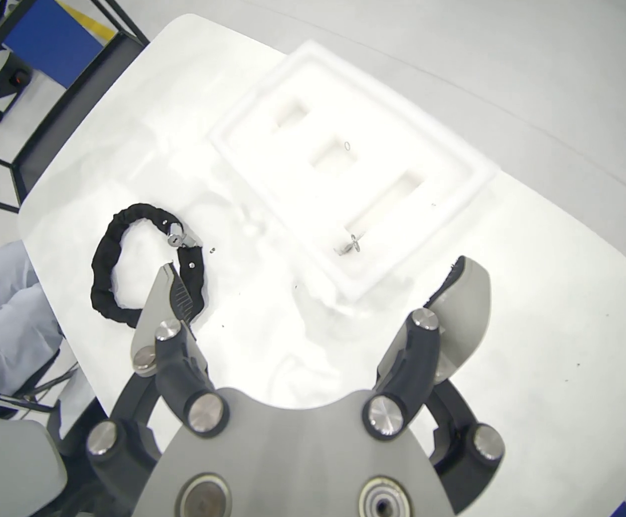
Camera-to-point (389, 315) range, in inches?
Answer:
10.9 inches
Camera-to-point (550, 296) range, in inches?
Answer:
9.7 inches
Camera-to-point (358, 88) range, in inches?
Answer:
11.4 inches
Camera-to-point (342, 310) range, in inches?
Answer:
11.4 inches
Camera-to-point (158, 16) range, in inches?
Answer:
60.9 inches
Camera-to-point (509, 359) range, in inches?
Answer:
9.7 inches
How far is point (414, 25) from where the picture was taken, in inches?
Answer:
42.6 inches
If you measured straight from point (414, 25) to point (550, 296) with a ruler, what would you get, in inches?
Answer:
58.8 inches
